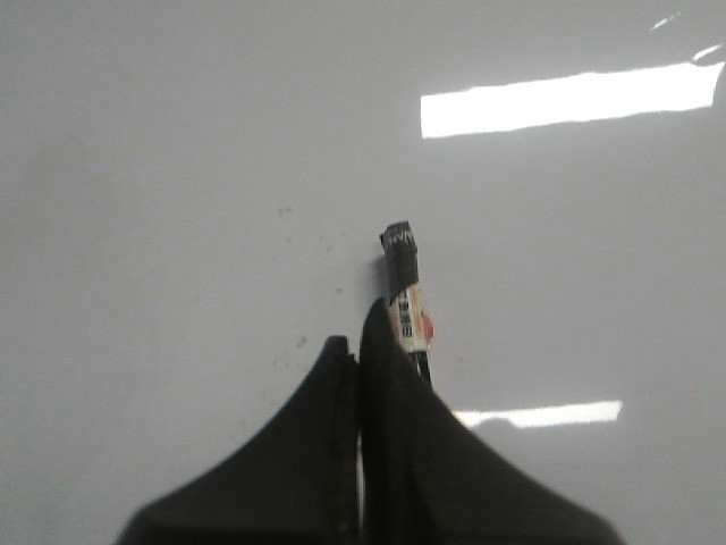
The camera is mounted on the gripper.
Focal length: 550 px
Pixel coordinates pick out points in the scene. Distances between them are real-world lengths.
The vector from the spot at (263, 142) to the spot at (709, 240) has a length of 314mm.
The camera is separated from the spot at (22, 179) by 408mm.
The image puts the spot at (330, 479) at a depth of 67mm.
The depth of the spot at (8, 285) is 382mm.
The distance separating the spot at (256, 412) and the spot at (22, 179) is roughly 245mm.
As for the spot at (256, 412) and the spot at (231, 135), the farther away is the spot at (231, 135).
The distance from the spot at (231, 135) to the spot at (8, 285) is 183mm.
